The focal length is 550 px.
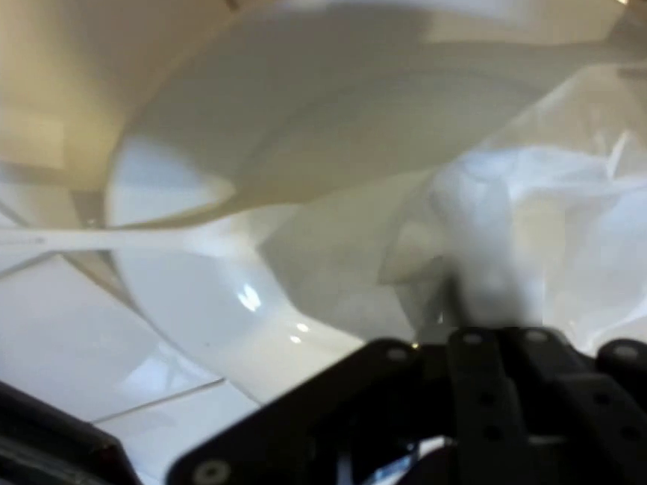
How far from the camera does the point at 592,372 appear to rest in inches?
4.03

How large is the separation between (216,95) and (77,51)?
43mm

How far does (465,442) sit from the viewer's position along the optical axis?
83mm

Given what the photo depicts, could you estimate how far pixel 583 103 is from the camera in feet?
0.515

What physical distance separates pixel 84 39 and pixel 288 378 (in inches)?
5.89

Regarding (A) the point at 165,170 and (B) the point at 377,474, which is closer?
(B) the point at 377,474

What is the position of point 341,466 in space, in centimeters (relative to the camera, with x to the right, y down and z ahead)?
(0.4, 4.3, 10.4)

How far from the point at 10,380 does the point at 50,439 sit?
0.123 feet

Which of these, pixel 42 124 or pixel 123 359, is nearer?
pixel 42 124

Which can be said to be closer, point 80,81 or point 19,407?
point 80,81

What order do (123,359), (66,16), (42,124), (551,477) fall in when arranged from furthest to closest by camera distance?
1. (123,359)
2. (42,124)
3. (66,16)
4. (551,477)

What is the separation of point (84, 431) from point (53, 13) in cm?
22.6

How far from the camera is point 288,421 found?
0.098 meters

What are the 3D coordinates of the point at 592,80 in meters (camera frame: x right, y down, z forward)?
(0.078, -0.047, 0.153)

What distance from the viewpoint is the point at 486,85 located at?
0.158m

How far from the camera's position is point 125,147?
0.163 meters

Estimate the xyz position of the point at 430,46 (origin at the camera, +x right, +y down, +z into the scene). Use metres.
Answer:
(0.029, -0.053, 0.148)

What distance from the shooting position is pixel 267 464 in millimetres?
88

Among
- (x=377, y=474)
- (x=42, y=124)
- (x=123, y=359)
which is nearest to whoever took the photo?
(x=377, y=474)

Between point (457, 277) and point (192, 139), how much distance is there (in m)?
0.086

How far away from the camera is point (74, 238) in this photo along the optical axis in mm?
204

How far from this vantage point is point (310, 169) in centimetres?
17.5

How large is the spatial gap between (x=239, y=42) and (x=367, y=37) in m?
0.033
